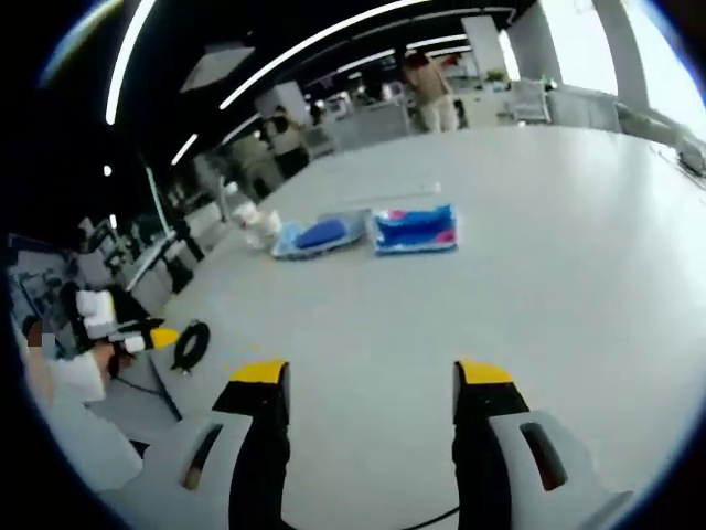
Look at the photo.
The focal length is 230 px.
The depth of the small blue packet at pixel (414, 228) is 35.5 centimetres.
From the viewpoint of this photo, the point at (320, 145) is 290.6 centimetres away.
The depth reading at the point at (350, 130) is 112.7 centimetres.
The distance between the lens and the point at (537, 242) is 26.3 centimetres.
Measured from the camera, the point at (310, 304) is 32.8 centimetres away.
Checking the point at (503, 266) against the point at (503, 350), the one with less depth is the point at (503, 350).
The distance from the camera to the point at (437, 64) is 183.7 centimetres.
